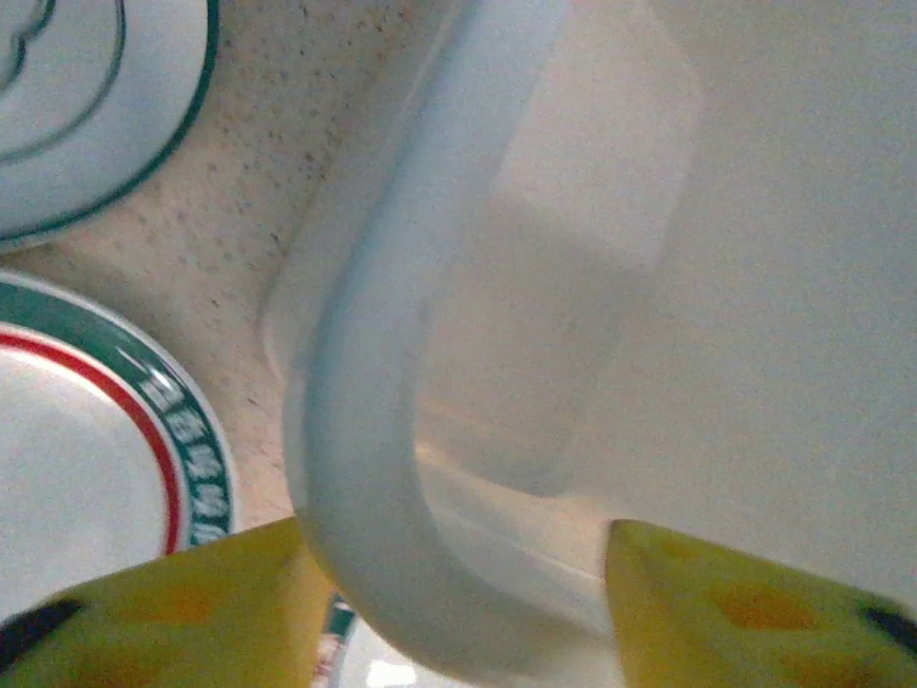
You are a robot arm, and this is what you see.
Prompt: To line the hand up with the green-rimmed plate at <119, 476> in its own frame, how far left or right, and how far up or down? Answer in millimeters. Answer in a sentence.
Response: To line the gripper up with the green-rimmed plate at <119, 476> in its own frame, it should move 131 millimeters to the left and 67 millimeters down.

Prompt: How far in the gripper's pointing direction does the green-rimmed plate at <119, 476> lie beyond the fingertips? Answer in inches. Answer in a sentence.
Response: The approach depth from the fingertips to the green-rimmed plate at <119, 476> is about 3.7 inches.

